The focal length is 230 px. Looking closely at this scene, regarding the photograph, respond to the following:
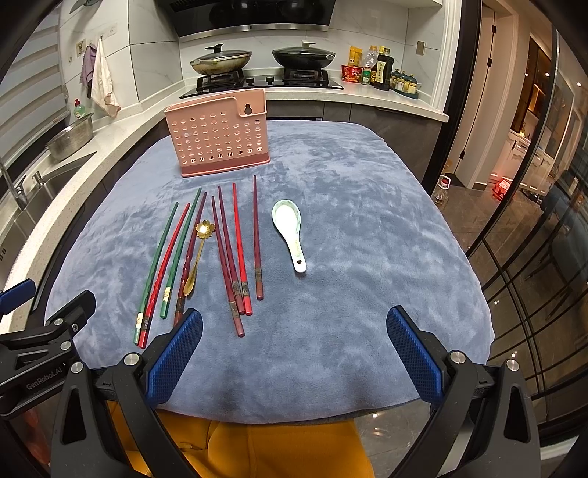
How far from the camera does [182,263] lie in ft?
0.887

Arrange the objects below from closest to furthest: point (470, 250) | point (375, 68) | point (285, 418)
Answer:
point (285, 418), point (470, 250), point (375, 68)

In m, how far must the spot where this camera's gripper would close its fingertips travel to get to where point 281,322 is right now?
0.103

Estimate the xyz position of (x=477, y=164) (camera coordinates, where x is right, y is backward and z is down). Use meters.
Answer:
(1.854, -1.644, -0.836)

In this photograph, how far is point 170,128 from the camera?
32.6 cm

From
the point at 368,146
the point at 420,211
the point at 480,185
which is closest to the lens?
the point at 420,211

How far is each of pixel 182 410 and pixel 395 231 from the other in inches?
13.60

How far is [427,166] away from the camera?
106.4cm

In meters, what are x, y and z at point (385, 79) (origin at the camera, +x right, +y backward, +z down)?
(0.490, -0.917, -0.909)

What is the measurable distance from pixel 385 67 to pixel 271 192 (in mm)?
1127

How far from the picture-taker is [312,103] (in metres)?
0.811

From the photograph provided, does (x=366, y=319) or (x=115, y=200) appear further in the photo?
(x=115, y=200)

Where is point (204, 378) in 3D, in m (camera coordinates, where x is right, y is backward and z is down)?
(-0.088, -0.181, 0.127)

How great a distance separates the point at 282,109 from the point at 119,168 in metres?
0.663

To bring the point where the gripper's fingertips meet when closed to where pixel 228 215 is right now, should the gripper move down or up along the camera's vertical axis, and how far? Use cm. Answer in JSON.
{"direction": "up", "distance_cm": 8.4}

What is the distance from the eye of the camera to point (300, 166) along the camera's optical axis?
0.411 meters

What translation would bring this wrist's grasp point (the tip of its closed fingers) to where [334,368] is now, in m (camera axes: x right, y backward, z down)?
(0.036, -0.062, 0.078)

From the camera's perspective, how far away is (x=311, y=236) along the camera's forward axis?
29.8 centimetres

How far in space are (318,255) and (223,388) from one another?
0.610ft

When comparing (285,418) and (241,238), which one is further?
(241,238)

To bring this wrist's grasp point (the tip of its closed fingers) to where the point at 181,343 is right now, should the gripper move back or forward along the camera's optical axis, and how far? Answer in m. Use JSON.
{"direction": "back", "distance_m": 0.045}

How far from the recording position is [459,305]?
224 millimetres

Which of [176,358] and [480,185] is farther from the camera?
[480,185]

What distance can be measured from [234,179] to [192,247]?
0.162 meters

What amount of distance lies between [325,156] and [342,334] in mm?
352

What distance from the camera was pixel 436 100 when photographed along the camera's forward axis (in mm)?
837

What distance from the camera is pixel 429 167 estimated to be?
1.071 m
